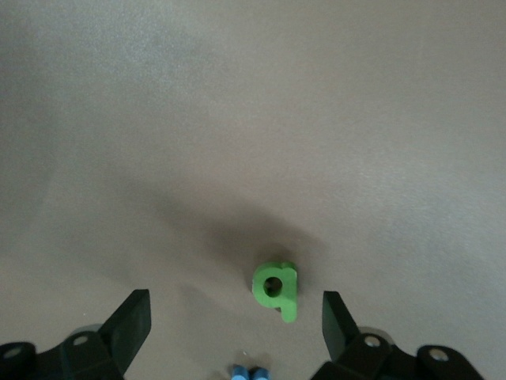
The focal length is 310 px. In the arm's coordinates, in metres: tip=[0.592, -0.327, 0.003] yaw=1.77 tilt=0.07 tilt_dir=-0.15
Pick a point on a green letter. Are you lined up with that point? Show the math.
Green letter: pixel (277, 290)
Spot straight below the gripper: (237, 299)
Error right in the picture ≈ 0.022 m
Error up in the picture ≈ 0.007 m
Picture right, in the arm's axes = (cos(yaw), sin(yaw)) = (cos(1.77), sin(1.77)) = (-0.198, 0.980)
Picture up, in the arm's axes = (-sin(yaw), cos(yaw)) = (-0.980, -0.198)
Move = error right × picture right + error up × picture up = 0.022 × (-0.198, 0.980) + 0.007 × (-0.980, -0.198) = (-0.011, 0.020) m
Goal = tip + move = (0.592, -0.327) + (-0.011, 0.020) = (0.581, -0.307) m
Length of the move = √((-0.011)² + 0.020²) = 0.023 m
Lined up (within 0.02 m)? 0.023 ≥ 0.02, so no
